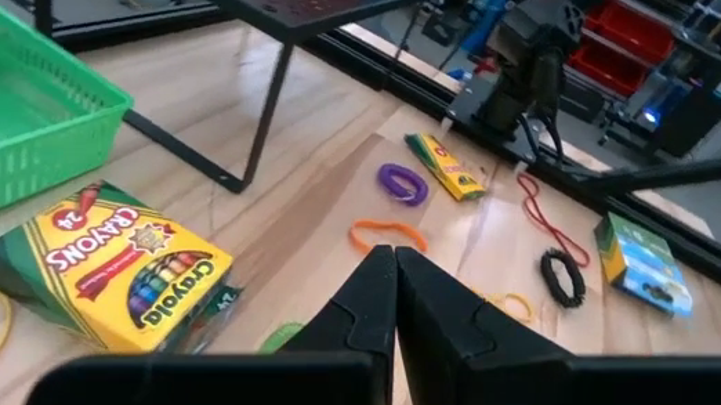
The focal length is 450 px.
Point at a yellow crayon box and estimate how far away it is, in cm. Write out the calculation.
Location: (428, 151)
Endpoints: (412, 134), (474, 199)
Size in the image = sqrt((474 - 412)^2 + (199 - 134)^2) = 90 px
Actual size: about 10.1 cm
Depth = focal length * actual size / size in the image = 450 * 10.1 / 90 = 50.5 cm
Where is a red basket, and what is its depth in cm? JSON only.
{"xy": [601, 64], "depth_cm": 358.7}
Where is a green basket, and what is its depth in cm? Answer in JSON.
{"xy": [17, 112], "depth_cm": 31.5}
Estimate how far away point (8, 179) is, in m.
0.243
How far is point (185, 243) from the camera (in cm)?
25.5
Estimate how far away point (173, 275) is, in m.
0.237
